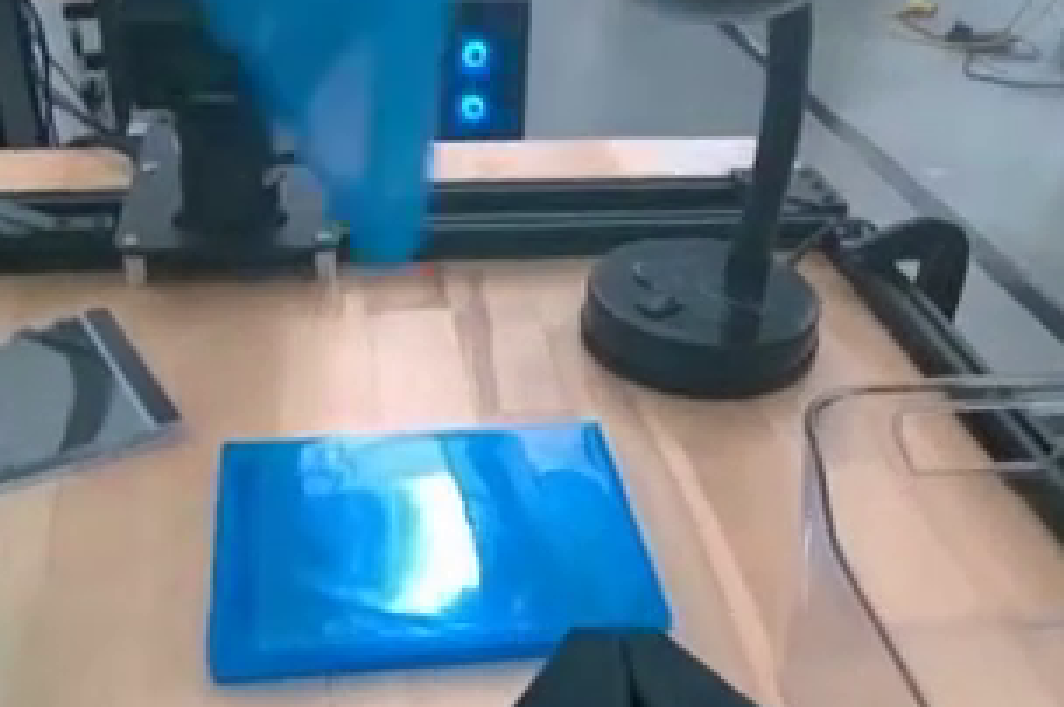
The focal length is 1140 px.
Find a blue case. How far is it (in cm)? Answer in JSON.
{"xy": [421, 551], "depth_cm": 45.8}
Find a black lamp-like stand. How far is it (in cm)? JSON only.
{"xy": [701, 323], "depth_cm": 57.6}
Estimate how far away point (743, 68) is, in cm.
347.2
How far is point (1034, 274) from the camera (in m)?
2.741
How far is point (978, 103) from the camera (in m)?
3.704
